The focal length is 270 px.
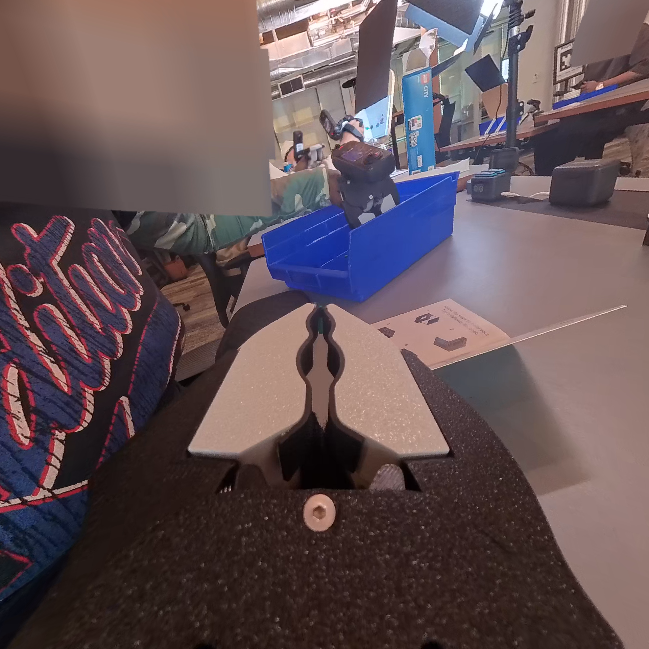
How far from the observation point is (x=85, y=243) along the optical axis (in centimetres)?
22.5

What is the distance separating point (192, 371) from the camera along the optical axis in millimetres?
441

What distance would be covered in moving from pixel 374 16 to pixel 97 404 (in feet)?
5.172

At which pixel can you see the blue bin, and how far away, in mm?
(386, 253), 379 mm

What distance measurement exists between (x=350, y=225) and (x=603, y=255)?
1.053 feet

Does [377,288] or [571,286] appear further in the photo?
[377,288]

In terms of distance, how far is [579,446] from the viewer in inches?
6.30

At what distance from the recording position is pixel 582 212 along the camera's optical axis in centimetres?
42.7

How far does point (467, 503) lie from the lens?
5.5 cm

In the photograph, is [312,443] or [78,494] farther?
[312,443]

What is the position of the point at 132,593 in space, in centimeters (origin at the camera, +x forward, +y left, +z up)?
(4.1, 2.9, -4.0)

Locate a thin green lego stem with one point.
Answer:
(320,325)

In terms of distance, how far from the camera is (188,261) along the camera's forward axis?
14.466 feet

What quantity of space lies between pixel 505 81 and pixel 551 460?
3.014 m

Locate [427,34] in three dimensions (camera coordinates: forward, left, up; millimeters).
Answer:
(650, -246, 692)

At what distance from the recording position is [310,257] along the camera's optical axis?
0.531m

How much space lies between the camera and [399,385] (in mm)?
82

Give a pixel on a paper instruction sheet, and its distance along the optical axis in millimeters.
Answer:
(442, 330), 282 millimeters

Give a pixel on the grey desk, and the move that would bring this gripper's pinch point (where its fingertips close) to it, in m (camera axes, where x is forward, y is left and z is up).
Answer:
[526,281], offset (0.170, -0.236, 0.042)

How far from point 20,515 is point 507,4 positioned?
1188 millimetres

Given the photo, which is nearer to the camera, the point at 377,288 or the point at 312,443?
the point at 312,443
